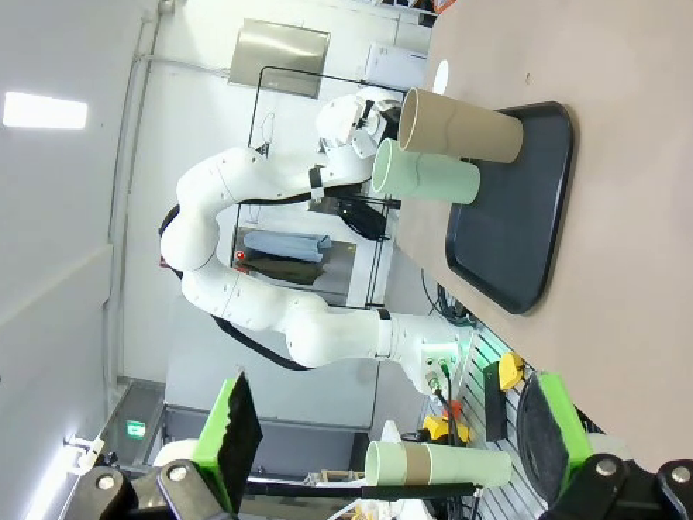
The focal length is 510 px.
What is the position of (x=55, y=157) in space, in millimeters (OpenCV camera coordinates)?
(-1899, -645, 2910)

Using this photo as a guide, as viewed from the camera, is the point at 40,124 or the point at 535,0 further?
the point at 40,124

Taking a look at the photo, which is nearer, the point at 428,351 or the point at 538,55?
the point at 538,55

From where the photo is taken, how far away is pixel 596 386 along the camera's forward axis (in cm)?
43.5

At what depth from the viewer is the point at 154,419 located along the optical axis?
4475 millimetres

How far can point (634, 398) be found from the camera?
1.243 ft

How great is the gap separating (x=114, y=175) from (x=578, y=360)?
417.6 cm

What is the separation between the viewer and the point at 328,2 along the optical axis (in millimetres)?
4117

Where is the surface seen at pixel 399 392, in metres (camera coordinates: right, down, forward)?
(0.417, 1.075, 4.036)

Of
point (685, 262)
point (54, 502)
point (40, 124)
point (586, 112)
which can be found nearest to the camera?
point (685, 262)

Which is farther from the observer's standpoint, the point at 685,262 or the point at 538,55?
the point at 538,55

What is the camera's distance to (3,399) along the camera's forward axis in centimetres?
245.2

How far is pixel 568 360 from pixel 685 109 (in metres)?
0.275

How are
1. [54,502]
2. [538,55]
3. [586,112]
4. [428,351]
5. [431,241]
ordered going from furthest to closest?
[54,502] > [428,351] > [431,241] > [538,55] > [586,112]

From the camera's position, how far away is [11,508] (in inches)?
100.35

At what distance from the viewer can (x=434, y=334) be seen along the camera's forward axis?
1.098m

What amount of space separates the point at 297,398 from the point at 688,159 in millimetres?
4611

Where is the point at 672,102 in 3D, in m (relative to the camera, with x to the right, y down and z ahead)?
(0.281, -0.137, 0.366)

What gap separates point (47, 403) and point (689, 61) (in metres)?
3.927

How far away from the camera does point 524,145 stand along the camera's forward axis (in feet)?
2.086

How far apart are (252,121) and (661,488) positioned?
4.424 meters

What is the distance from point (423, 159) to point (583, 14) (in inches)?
12.74

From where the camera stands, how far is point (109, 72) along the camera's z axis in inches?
135.16
